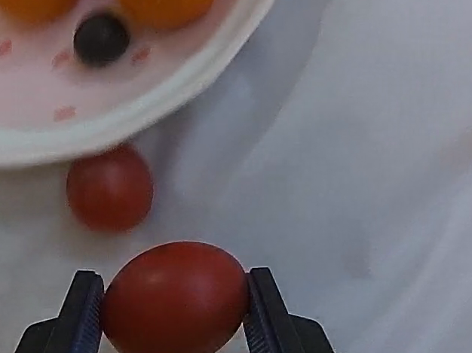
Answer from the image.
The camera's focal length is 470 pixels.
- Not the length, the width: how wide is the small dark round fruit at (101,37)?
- 2.3 centimetres
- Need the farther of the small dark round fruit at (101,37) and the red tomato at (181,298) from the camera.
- the small dark round fruit
